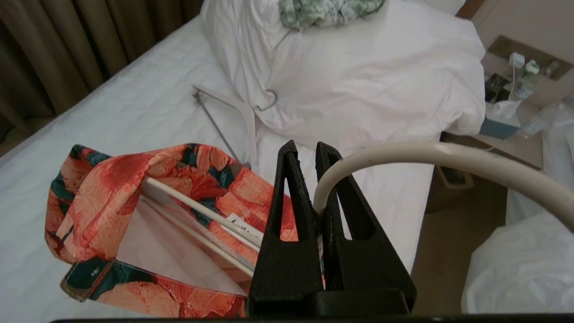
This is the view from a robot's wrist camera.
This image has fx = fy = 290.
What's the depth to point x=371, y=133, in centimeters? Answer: 95.3
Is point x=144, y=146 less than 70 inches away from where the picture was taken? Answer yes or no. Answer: yes
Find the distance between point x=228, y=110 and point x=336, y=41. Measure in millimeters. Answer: 437
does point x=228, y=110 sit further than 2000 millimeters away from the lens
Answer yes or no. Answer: no
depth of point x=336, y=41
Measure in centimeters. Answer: 86.4
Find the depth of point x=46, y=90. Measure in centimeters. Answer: 140.0
